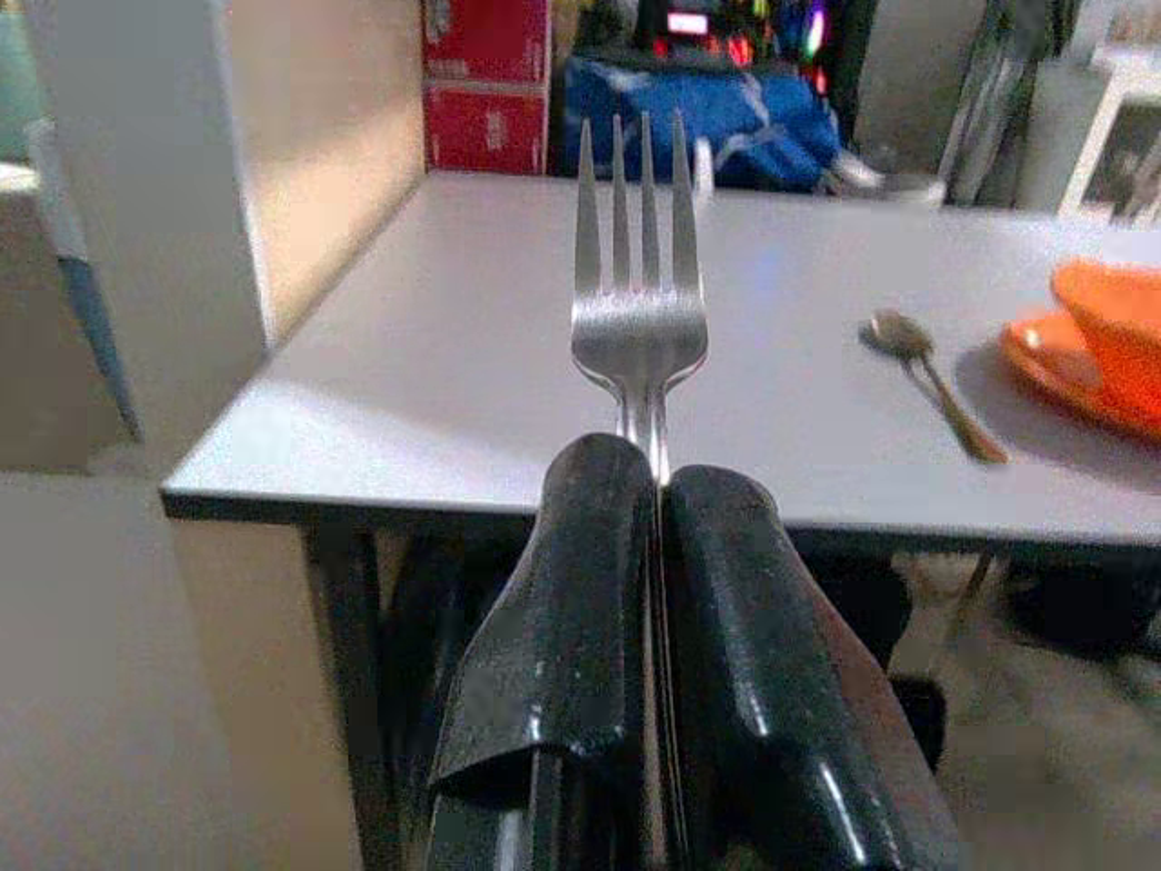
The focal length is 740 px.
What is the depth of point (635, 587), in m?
0.07
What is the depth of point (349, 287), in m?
0.51
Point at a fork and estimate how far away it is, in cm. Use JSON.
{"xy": [639, 331], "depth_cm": 12.7}
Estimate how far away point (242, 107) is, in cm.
36.7
